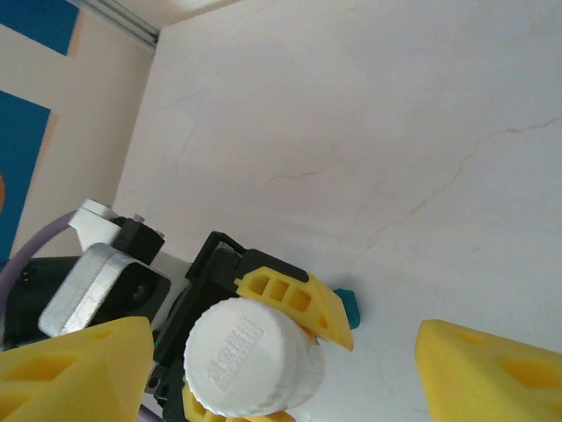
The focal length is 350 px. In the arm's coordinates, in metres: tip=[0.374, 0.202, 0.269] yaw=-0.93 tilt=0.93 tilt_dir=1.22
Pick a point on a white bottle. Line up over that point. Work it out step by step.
White bottle: at (252, 364)
Spot straight below the gripper: (458, 316)
Offset right in the image ≈ -0.027 m
Offset up in the image ≈ -0.012 m
Image right, in the arm's axes = (cos(yaw), sin(yaw)) = (cos(-0.93), sin(-0.93)) = (0.598, -0.802)
Image up, in the arm's axes = (-sin(yaw), cos(yaw)) = (0.802, 0.598)
Move = offset right × image right + offset up × image up = -0.027 × (0.598, -0.802) + (-0.012) × (0.802, 0.598) = (-0.026, 0.014) m
Target = tip + move = (0.374, 0.202) + (-0.026, 0.014) = (0.348, 0.216) m
Length of the move = √((-0.026)² + 0.014²) = 0.030 m
Already lined up (within 0.02 m)? 0.030 ≥ 0.02, so no
